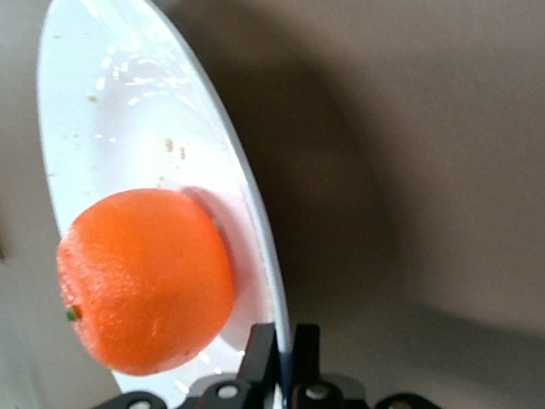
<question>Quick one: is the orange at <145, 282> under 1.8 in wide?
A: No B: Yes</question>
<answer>A</answer>
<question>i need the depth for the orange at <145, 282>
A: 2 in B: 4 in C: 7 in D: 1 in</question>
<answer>C</answer>
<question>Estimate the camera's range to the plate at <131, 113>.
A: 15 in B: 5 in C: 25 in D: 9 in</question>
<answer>D</answer>
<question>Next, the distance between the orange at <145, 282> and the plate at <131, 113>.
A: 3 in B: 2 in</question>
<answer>A</answer>
